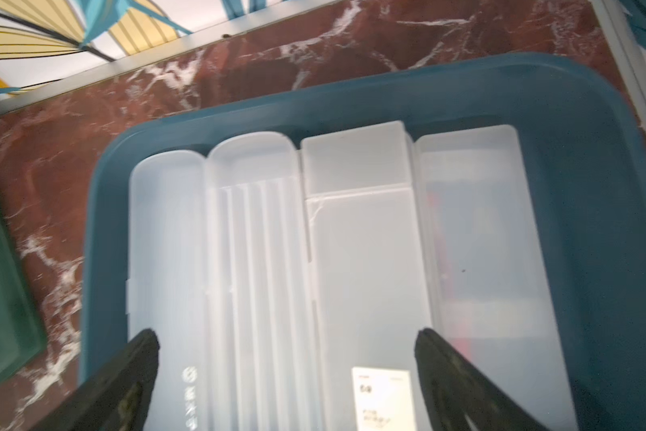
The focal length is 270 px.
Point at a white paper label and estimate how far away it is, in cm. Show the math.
Location: (382, 397)
Edges: (354, 403), (412, 397)
Span in the image = √((412 - 354)² + (403 - 397)²) = 58 px
Physical span ≈ 3.4 cm
Distance from the camera = focal length × physical span / span in the image = 270 × 3.4 / 58 = 15.8 cm
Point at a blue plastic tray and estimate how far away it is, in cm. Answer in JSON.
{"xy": [595, 201], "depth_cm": 16.1}
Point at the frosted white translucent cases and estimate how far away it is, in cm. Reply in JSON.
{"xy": [361, 264], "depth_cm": 17.9}
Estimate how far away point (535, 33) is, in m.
0.229
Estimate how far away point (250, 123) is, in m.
0.209
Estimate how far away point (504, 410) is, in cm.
6.1
